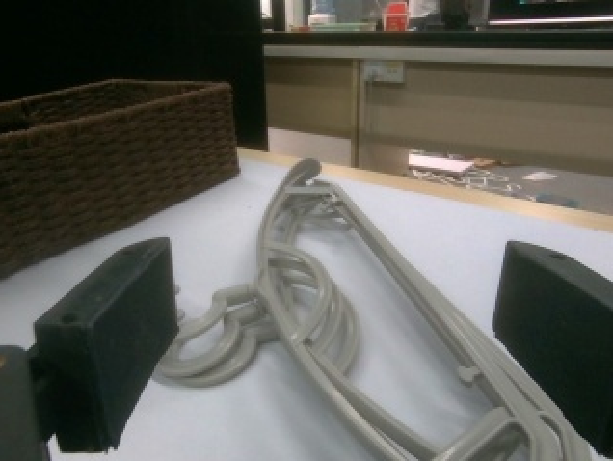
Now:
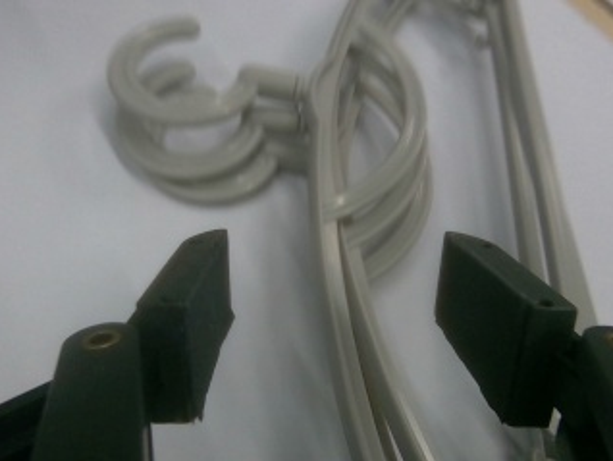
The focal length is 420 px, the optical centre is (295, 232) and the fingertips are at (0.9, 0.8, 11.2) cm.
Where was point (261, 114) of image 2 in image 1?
[234, 314]
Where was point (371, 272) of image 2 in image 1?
[340, 367]
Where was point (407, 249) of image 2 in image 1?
[357, 350]
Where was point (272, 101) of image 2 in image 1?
[238, 305]
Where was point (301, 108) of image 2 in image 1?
[256, 301]
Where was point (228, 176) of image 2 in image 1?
[225, 361]
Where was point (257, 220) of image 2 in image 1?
[257, 378]
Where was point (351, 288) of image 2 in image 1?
[329, 374]
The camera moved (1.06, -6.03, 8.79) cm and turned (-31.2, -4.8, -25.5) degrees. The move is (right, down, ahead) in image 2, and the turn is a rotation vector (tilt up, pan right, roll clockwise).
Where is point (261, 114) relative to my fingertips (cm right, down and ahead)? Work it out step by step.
Same point in image 1: (234, 314)
Lens distortion: small
With the camera's turn undone = (234, 314) rotated by (31.2, 4.8, 25.5) degrees = (289, 57)
Shift in y = 57 − 114 = -57 px
Pixels from centre = 57 − 232 = -175 px
Depth = (focal length × move down − pixels from centre × move ahead) / shift = (420 × (-6.03) − (-175) × 8.79) / (-57) = (-2532.6 − (-1538.25)) / (-57) = -994.35 / (-57) = 17.4 cm
Right of the camera = (x − centre x) × depth / focal length = (261 − 295) × 17.4 / 420 = -1.4 cm
Down from the camera = (y − centre y) × depth / focal length = (114 − 232) × 17.4 / 420 = -4.9 cm
Offset = (right, down, depth) − fingertips = (-1.4, -4.9, 17.4) − (0.9, 0.8, 11.2) = (-2.3, -5.7, 6.2) cm
Would closing now pinch that exact spot? no
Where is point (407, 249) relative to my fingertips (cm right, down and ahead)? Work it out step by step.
Same point in image 1: (357, 350)
Lens distortion: small
With the camera's turn undone = (357, 350) rotated by (31.2, 4.8, 25.5) degrees = (386, 147)
Shift in y = 147 − 249 = -102 px
Pixels from centre = 147 − 232 = -85 px
Depth = (focal length × move down − pixels from centre × move ahead) / shift = (420 × (-6.03) − (-85) × 8.79) / (-102) = (-2532.6 − (-747.15)) / (-102) = -1785.45 / (-102) = 17.5 cm
Right of the camera = (x − centre x) × depth / focal length = (407 − 295) × 17.5 / 420 = 4.7 cm
Down from the camera = (y − centre y) × depth / focal length = (249 − 232) × 17.5 / 420 = 0.7 cm
Offset = (right, down, depth) − fingertips = (4.7, 0.7, 17.5) − (0.9, 0.8, 11.2) = (3.8, -0.1, 6.3) cm
Would closing now pinch that exact spot? no
